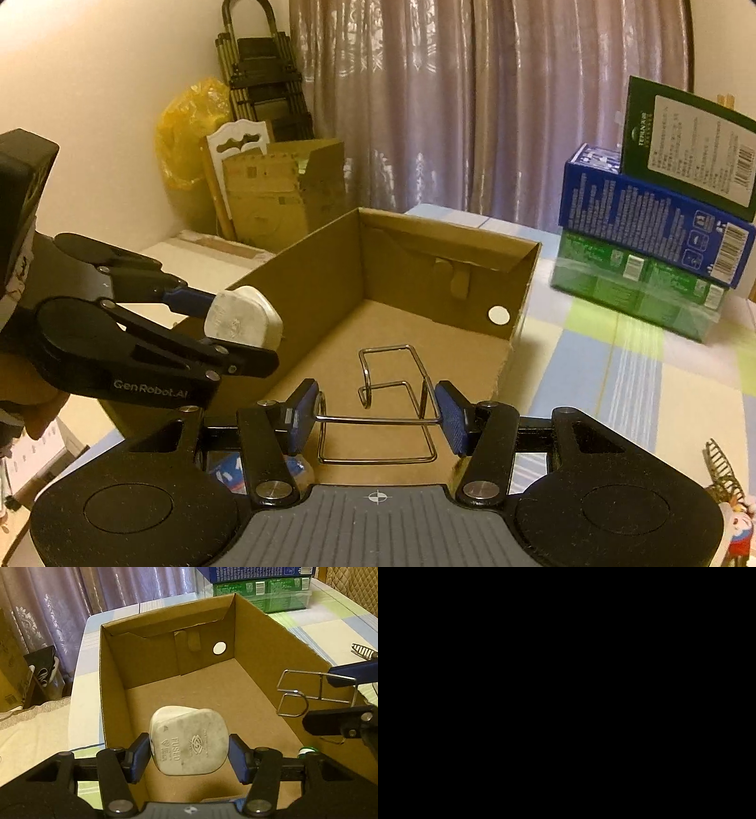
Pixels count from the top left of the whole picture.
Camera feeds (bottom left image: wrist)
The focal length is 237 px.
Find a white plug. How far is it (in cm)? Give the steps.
Pixel: (188, 741)
Endpoints: (189, 707), (189, 775)
Apparent size = 775 − 707 = 68 px
True size ≈ 4.3 cm
Depth = focal length × true size / apparent size = 237 × 4.3 / 68 = 15.0 cm
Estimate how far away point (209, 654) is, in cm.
40.5
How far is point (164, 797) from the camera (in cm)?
25.5
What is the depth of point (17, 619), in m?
1.243
